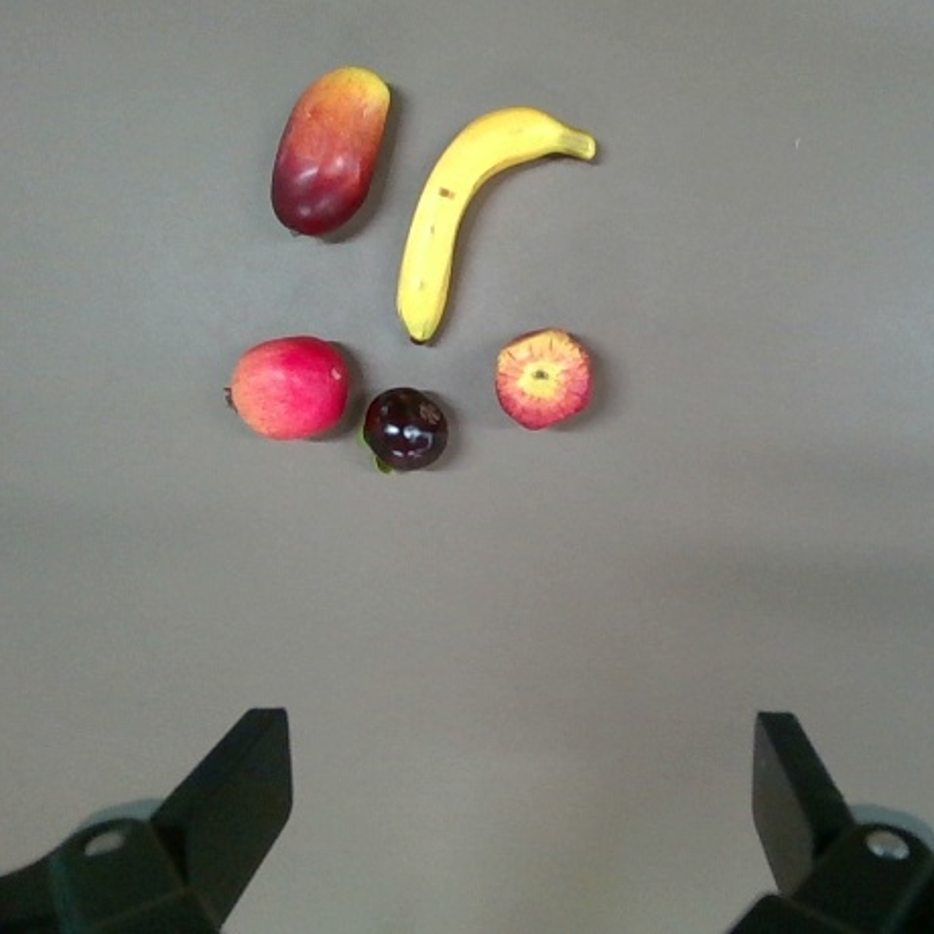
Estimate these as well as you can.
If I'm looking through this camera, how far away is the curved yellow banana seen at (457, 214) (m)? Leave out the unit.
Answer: 0.551
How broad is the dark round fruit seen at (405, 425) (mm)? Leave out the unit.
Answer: 59
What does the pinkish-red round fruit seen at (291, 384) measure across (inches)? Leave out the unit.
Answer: 3.2
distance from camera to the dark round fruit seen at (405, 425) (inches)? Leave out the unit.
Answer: 21.6
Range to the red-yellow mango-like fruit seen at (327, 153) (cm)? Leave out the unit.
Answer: 52.8
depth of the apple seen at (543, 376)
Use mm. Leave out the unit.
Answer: 529
